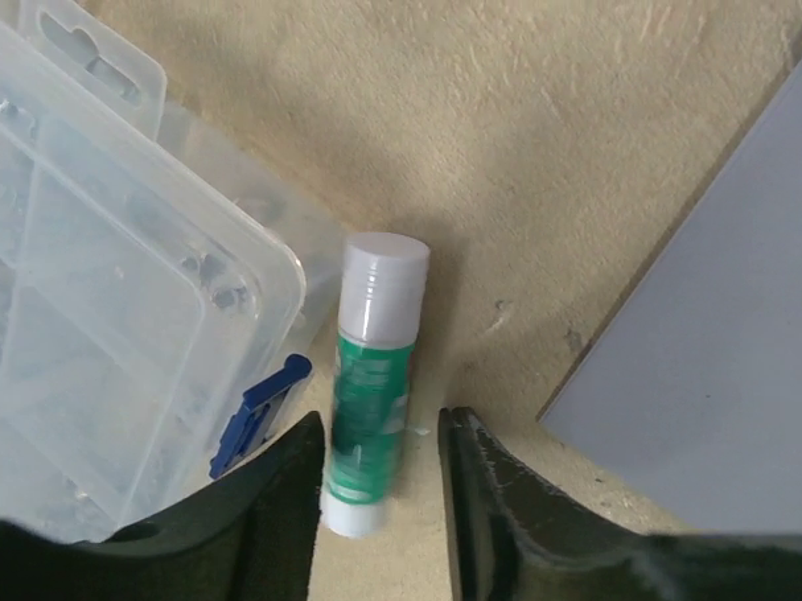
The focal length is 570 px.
the envelope distance to camera ... 119 mm
the glue stick breadth ... 18 mm
the glue stick distance from viewpoint ... 123 mm
the glue stick near column 385, row 256 to the envelope near column 766, row 395 dist ... 86 mm
